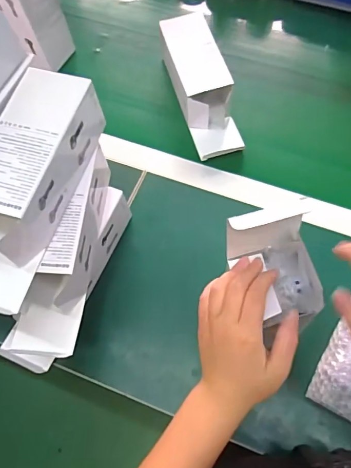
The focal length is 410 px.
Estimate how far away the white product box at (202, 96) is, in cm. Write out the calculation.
Edge pixels: (177, 16), (228, 153)
Actual span ≈ 22.9 cm
Span in pixels = √((228 - 177)² + (153 - 16)²) = 146 px
Distance from the camera = focal length · actual span / span in pixels = 410 · 22.9 / 146 = 64.3 cm
